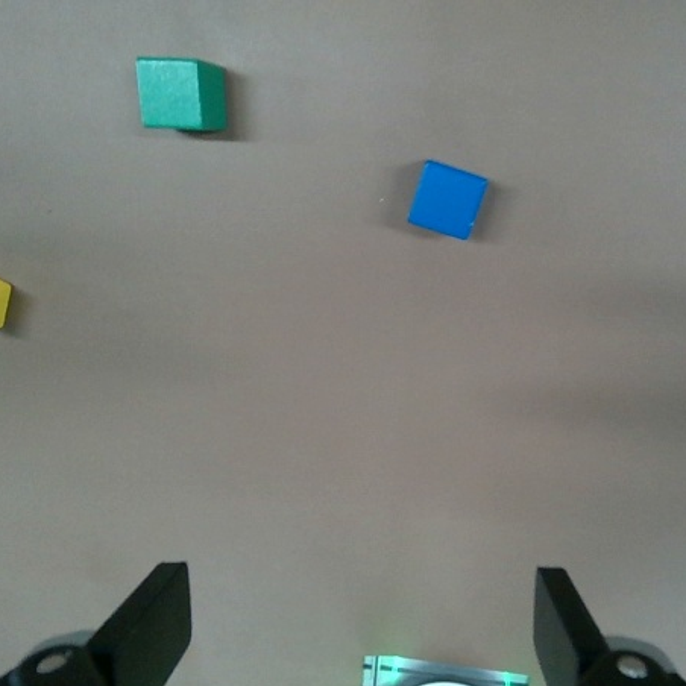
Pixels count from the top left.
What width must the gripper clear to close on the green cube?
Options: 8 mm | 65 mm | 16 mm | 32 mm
65 mm
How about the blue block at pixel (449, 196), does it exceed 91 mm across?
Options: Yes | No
No
